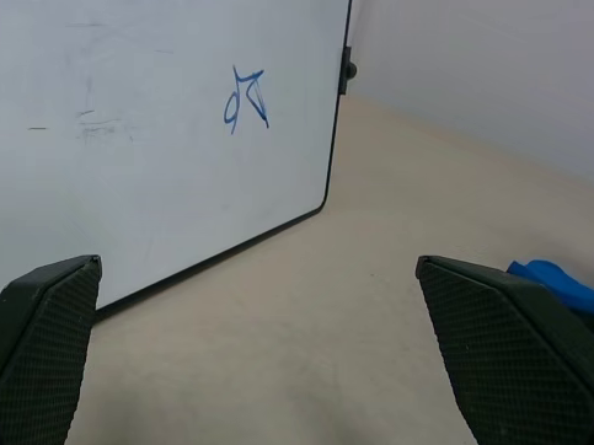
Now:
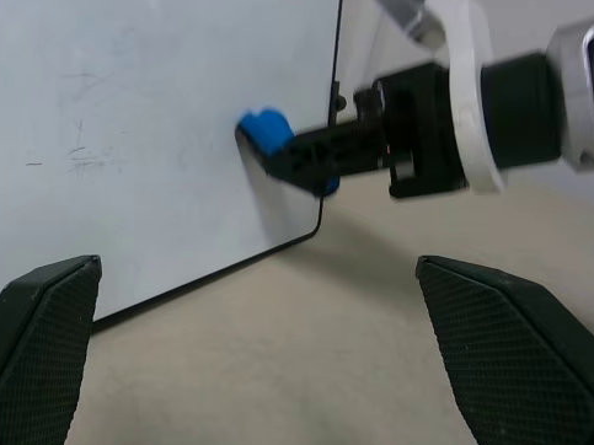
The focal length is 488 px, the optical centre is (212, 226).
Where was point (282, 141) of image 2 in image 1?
moved
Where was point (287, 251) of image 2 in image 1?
[296, 226]
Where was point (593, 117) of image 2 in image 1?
out of view
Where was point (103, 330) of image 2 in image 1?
[111, 316]
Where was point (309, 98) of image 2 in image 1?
[317, 62]
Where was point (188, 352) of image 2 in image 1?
[203, 338]
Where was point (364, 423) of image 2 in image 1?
[397, 411]
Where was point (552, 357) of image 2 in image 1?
on the gripper
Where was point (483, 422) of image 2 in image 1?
on the gripper
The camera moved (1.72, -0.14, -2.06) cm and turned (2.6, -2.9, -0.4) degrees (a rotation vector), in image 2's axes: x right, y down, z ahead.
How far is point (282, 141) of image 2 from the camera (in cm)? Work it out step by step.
Same point in image 1: it moved, so can't triangulate
Depth by eye ≈ 24.4 cm
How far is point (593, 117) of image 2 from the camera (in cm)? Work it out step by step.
Same point in image 1: out of view, so can't triangulate
Depth by eye ≈ 15.7 cm
